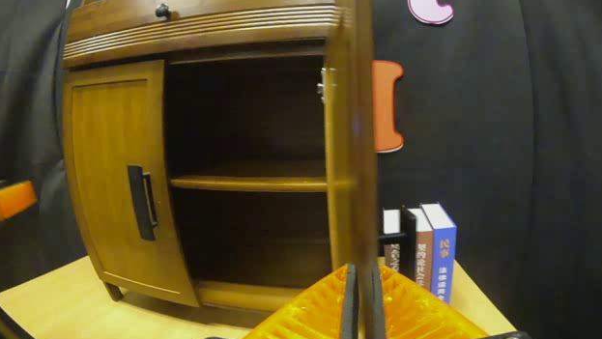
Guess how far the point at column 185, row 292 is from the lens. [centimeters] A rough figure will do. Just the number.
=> 57
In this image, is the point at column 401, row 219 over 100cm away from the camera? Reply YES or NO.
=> NO
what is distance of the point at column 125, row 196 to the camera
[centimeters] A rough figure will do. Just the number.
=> 54
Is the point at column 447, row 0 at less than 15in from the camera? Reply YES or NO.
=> NO
